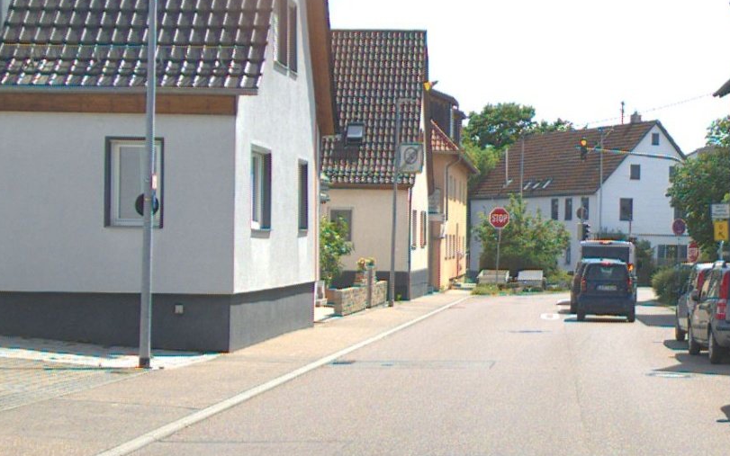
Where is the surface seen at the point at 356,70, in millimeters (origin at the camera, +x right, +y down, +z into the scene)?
(-265, -5596, 54663)

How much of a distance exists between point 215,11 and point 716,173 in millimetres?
32729

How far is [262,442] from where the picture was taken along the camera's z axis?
12.8m

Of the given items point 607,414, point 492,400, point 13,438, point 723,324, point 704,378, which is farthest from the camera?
point 723,324

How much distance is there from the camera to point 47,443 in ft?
39.9

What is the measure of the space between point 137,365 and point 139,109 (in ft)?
14.8

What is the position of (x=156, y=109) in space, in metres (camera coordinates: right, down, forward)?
(-3.20, -1.75, 23.08)

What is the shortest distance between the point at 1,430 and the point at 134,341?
10619 mm

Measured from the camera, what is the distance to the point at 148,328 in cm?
1952

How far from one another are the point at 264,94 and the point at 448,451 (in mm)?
13981

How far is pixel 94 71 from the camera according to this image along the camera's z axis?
2351cm

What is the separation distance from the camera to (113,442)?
12.5 m

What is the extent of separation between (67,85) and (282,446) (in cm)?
1216

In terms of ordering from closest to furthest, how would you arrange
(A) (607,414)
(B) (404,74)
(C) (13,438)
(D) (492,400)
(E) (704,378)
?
(C) (13,438)
(A) (607,414)
(D) (492,400)
(E) (704,378)
(B) (404,74)

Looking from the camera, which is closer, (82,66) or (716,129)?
(82,66)

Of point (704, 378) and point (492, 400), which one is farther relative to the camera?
point (704, 378)

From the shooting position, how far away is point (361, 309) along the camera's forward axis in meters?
39.8

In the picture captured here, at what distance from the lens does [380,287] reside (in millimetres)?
43856

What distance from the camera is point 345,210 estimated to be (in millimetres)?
51669

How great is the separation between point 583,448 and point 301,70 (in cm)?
1786

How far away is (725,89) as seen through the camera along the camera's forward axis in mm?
43398

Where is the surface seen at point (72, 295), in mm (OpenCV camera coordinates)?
(-4551, 1013, 23480)
